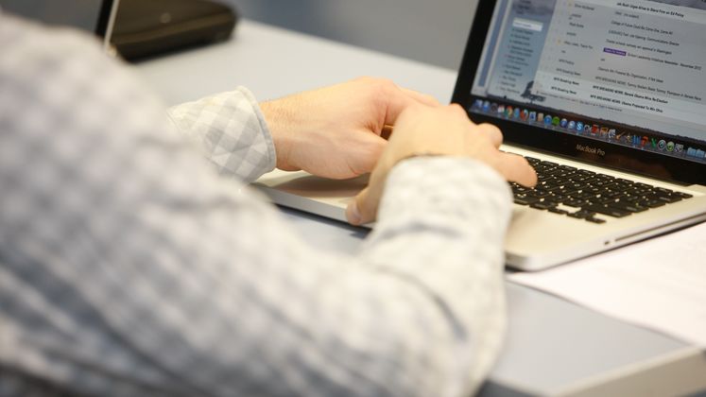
Operator: The laptop keyboard and the shirt cuff @ <447, 194>: which of them is farther from the lens?
Robot: The laptop keyboard
